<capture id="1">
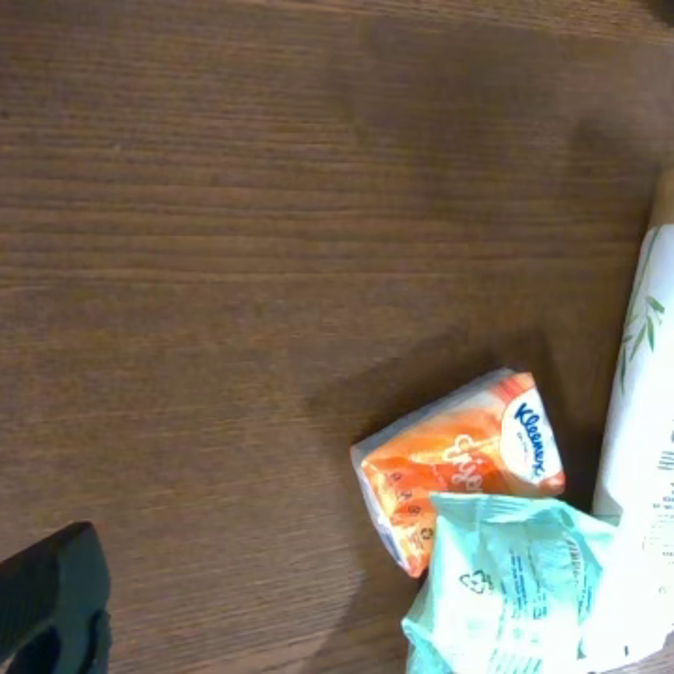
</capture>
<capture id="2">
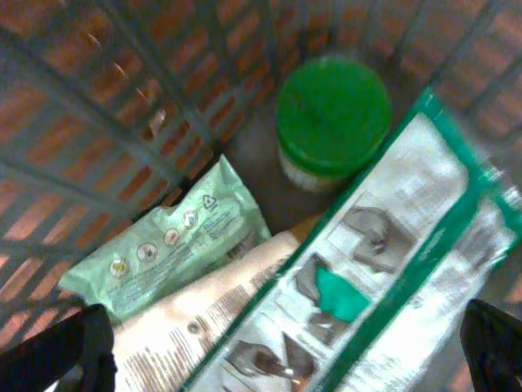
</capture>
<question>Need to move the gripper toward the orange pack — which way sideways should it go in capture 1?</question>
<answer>right</answer>
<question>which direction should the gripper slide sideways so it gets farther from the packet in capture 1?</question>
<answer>left</answer>
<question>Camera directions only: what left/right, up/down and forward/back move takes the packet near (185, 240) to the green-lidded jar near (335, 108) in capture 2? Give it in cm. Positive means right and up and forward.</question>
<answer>(9.9, 8.2, -3.3)</answer>
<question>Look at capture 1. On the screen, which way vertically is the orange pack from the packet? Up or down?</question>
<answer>up</answer>
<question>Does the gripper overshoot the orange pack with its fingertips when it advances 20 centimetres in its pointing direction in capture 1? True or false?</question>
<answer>true</answer>
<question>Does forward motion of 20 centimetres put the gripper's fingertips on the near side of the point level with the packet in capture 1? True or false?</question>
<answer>false</answer>
